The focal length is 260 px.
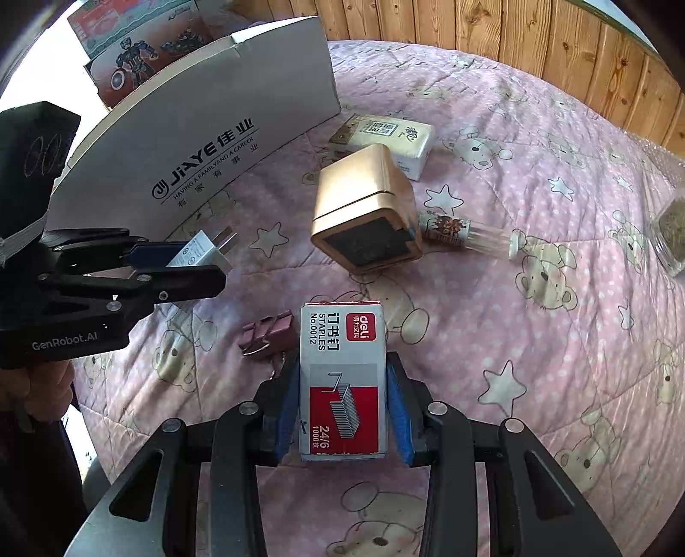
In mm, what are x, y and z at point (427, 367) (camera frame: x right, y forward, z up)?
(45, 129, -40)

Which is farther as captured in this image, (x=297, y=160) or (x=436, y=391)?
(x=297, y=160)

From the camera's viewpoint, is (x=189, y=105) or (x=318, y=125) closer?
(x=189, y=105)

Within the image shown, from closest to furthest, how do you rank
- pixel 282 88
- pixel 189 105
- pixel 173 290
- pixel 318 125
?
pixel 173 290
pixel 189 105
pixel 282 88
pixel 318 125

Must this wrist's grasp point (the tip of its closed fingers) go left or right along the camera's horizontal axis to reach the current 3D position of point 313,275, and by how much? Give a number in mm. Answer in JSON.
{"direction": "left", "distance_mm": 19}

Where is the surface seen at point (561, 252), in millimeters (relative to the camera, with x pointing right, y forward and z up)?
(157, 139, 27)

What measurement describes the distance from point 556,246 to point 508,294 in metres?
0.065

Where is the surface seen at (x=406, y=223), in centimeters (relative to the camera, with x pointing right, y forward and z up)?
(3.0, 11.8, 3.2)

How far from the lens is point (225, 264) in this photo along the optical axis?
0.143 m

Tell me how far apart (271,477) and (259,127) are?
0.267m

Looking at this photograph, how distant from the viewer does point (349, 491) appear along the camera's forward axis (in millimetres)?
107

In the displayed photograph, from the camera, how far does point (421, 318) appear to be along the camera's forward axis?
0.461 ft

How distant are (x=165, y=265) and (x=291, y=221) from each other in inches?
3.73

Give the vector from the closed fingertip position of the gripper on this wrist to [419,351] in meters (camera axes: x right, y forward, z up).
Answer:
(0.040, 0.004, 0.004)

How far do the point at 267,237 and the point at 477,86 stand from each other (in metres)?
0.351

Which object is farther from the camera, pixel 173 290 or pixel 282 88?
pixel 282 88

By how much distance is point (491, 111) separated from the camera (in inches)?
8.52

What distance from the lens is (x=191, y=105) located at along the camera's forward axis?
0.455 ft

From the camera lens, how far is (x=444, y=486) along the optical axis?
0.046 m

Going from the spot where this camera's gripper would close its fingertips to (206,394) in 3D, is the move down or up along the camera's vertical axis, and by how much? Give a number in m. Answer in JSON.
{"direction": "down", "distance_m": 0.029}

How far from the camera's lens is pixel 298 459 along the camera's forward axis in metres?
0.118

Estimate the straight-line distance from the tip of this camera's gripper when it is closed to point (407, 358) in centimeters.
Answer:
3.3

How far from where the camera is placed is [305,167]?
20.9 cm

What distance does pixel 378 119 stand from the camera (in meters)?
0.189

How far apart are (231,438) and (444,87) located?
1.312ft

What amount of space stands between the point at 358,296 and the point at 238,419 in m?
0.099

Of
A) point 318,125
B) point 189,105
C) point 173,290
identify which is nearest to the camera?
point 173,290
